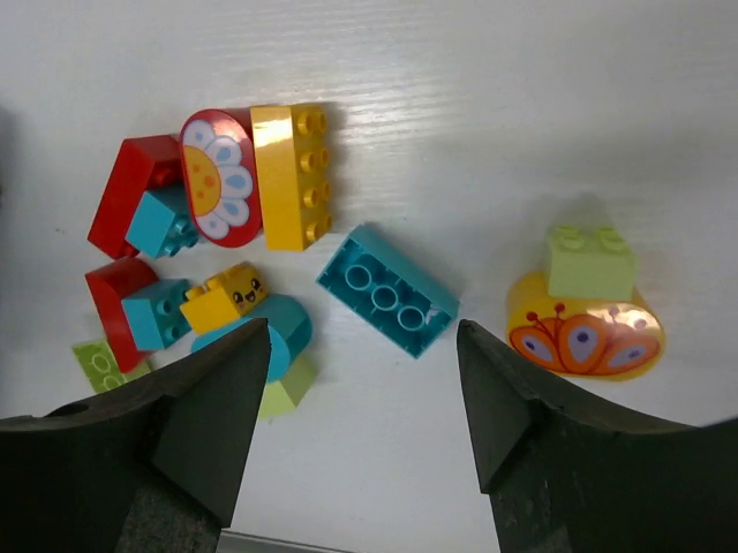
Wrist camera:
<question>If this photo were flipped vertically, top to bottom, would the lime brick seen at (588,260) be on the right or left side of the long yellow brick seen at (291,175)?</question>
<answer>Right.</answer>
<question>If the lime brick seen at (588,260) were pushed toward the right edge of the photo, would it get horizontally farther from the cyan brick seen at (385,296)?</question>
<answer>Yes.</answer>
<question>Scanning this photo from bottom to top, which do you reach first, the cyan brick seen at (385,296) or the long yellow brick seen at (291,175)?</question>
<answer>The cyan brick.</answer>
